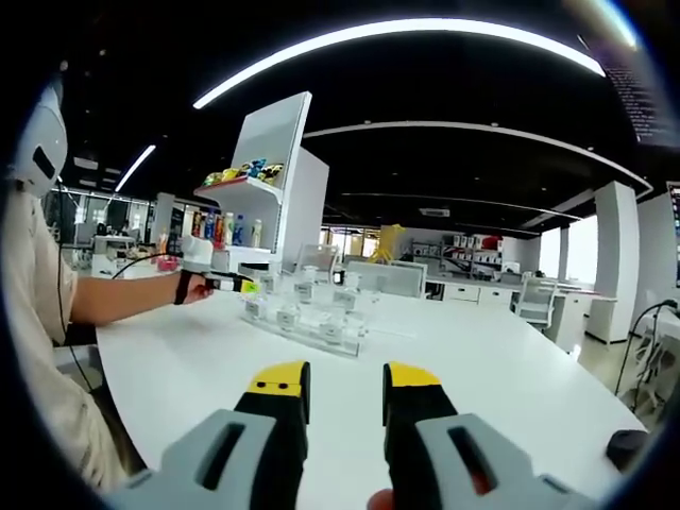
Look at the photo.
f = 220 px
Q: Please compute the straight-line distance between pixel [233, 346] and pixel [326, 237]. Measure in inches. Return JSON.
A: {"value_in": 207.0}
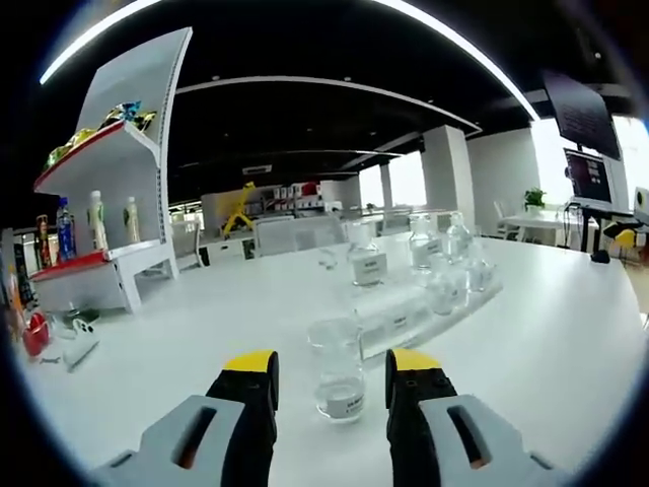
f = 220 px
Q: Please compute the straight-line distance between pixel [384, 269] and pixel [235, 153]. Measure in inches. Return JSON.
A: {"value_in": 196.4}
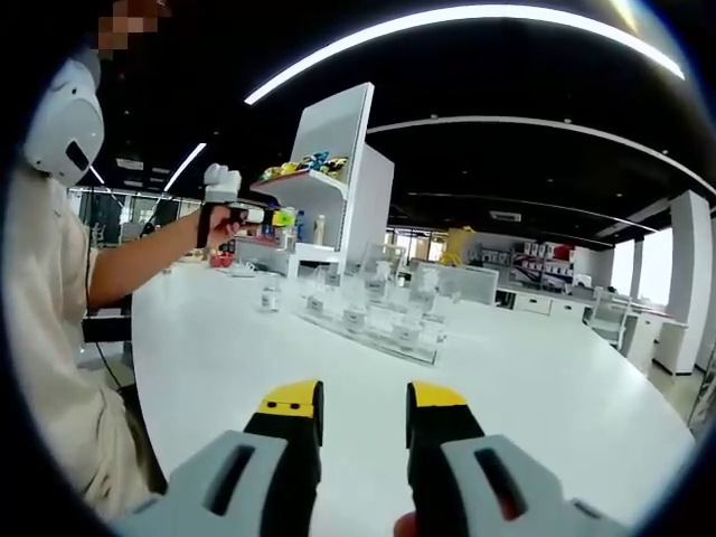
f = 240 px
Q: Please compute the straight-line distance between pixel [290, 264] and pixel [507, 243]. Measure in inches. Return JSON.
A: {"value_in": 208.0}
